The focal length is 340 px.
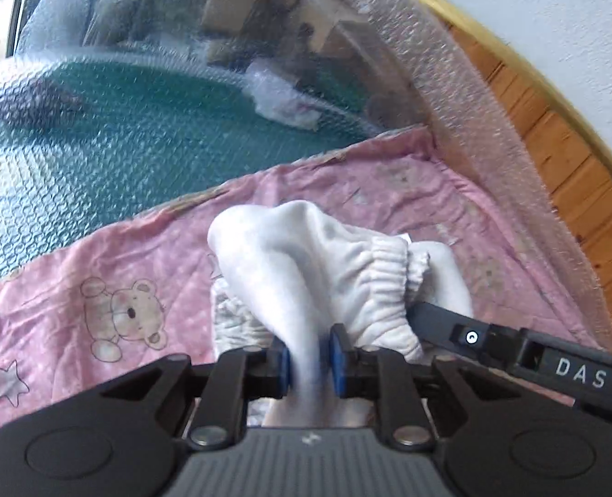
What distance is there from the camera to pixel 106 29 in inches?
14.24

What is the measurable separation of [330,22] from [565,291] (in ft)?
1.700

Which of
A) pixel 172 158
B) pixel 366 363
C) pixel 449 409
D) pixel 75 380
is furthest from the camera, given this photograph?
pixel 172 158

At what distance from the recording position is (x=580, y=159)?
0.359m

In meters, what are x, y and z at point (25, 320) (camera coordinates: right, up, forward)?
(-0.181, -0.045, 0.162)

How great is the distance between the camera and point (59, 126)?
259 mm

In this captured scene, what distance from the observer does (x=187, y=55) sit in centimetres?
37.8

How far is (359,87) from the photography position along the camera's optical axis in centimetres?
44.4

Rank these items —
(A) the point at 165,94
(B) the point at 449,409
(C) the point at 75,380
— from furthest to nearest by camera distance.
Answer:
(A) the point at 165,94 → (C) the point at 75,380 → (B) the point at 449,409

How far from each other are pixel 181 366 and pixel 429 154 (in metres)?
0.494

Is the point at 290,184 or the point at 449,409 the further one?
the point at 290,184

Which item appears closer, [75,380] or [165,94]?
[75,380]

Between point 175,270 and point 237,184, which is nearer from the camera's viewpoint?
point 175,270

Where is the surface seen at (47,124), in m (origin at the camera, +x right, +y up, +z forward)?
(-0.257, 0.125, 0.252)

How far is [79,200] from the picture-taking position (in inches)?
9.32

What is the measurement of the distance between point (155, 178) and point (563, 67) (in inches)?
20.66

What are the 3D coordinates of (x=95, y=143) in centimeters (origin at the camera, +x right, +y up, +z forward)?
(-20.2, 10.2, 27.2)

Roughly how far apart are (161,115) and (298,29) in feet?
0.749

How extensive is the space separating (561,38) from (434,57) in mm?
213

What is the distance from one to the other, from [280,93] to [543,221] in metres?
0.389

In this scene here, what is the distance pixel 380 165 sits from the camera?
436 millimetres

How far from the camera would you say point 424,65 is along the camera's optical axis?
1.105 ft

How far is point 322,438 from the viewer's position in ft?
0.194
